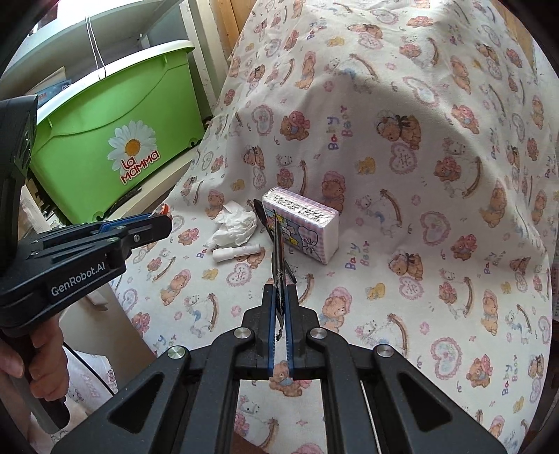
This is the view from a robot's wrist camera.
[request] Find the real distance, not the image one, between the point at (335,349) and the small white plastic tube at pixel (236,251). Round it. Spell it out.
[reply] Seventeen centimetres
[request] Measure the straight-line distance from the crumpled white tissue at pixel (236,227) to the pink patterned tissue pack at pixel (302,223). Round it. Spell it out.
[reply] Nine centimetres
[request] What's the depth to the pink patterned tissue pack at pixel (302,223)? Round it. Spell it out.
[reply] Eighteen centimetres
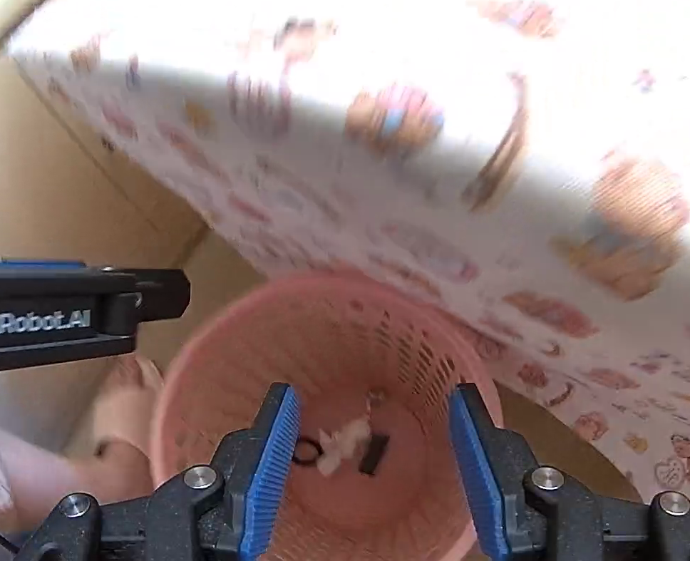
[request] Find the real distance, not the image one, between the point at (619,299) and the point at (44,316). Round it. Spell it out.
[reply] Fourteen centimetres
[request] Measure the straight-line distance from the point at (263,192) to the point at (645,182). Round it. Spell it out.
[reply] Fifteen centimetres
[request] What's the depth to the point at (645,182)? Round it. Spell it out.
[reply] Eight centimetres
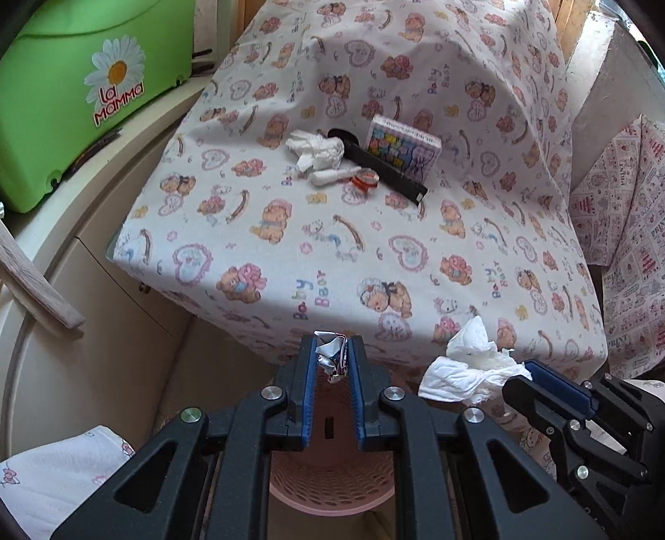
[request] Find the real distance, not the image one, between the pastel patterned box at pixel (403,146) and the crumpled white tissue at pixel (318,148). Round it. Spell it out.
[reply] Eight centimetres
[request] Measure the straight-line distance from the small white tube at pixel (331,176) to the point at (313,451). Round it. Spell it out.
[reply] Fifty-one centimetres
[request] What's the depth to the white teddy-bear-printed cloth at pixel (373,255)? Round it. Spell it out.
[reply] Twenty centimetres
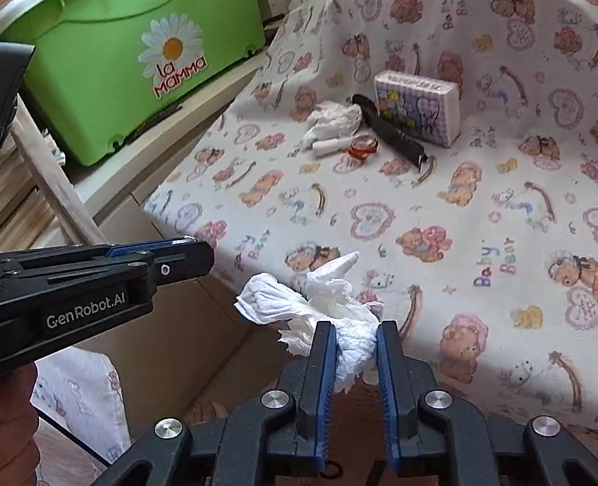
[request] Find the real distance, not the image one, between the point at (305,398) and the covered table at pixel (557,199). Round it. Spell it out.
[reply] Twenty-two centimetres
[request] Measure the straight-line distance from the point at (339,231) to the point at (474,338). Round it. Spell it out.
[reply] Twelve centimetres
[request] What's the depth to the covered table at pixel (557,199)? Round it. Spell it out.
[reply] Nineteen centimetres
